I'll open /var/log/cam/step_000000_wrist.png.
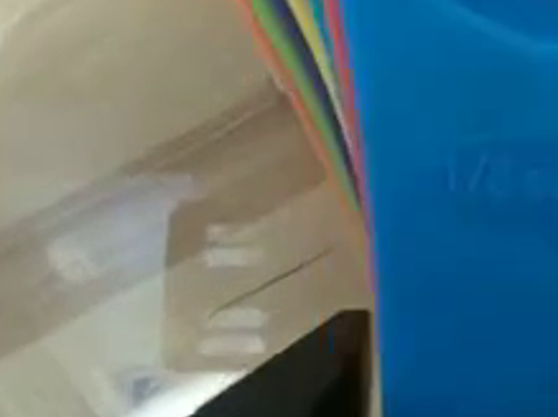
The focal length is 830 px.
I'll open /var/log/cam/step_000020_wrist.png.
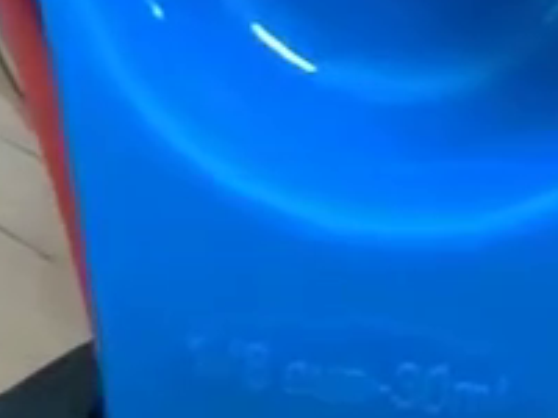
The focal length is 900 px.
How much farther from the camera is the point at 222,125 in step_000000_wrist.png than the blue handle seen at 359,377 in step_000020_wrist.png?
3 inches.
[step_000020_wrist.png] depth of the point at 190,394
Around 3 inches.
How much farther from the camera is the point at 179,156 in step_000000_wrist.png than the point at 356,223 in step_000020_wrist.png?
4 inches.
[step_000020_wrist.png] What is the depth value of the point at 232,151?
Around 3 inches.
